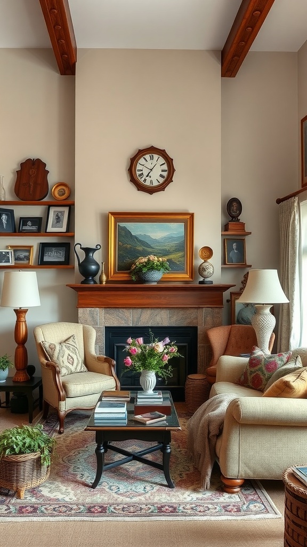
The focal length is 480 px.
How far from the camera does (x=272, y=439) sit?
299 cm

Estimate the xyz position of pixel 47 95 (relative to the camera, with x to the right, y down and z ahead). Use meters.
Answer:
(-1.28, -2.16, 5.77)

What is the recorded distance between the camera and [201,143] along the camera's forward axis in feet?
18.5

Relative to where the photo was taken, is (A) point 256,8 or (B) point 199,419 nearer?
(B) point 199,419

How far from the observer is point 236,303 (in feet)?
18.6

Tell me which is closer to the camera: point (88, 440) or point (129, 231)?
point (88, 440)

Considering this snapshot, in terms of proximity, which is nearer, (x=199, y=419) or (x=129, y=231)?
(x=199, y=419)

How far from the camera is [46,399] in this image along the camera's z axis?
4.79m

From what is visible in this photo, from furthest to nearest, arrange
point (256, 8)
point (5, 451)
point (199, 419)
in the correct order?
point (256, 8), point (199, 419), point (5, 451)

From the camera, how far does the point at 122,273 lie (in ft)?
18.1

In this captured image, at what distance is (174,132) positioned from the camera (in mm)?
5637

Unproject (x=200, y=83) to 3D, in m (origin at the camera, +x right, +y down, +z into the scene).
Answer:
(0.56, -2.24, 5.63)

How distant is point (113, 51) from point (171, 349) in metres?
3.77

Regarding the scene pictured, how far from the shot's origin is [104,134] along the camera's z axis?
18.4 ft

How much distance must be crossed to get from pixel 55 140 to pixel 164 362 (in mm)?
3350

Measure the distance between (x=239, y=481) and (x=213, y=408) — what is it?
51 cm

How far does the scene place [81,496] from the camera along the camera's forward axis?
301 cm

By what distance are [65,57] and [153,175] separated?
164cm

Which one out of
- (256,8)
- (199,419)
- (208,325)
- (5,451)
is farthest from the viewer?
(208,325)

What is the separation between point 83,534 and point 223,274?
12.4 ft

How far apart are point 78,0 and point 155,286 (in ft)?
9.82

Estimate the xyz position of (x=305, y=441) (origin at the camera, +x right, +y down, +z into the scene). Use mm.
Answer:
(953, 1054, 2992)

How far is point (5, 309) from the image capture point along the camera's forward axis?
224 inches
